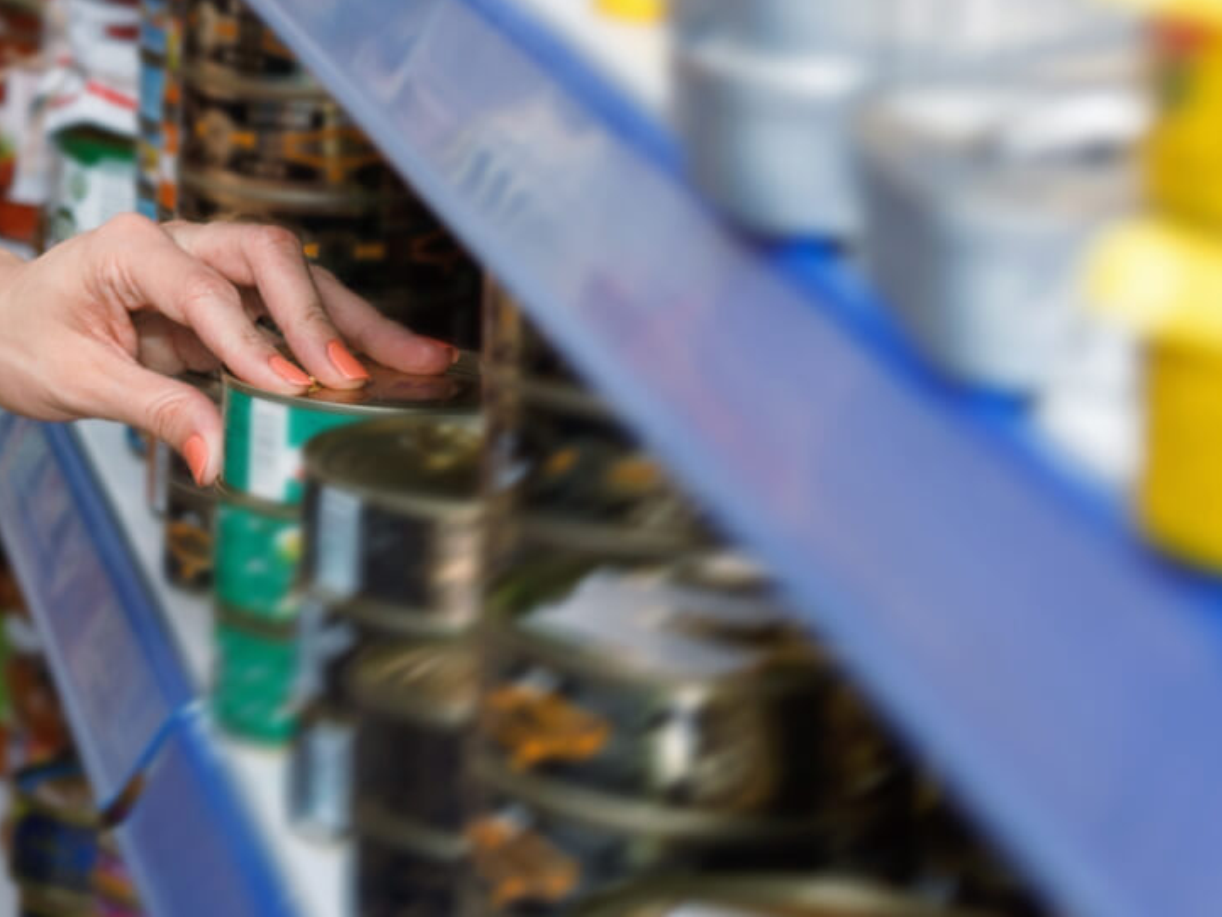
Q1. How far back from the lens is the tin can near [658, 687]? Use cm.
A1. 92 centimeters

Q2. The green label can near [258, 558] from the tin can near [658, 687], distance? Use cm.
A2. 35 centimeters

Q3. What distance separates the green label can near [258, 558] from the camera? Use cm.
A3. 125 centimeters

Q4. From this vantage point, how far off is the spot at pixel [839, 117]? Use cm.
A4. 79 centimeters

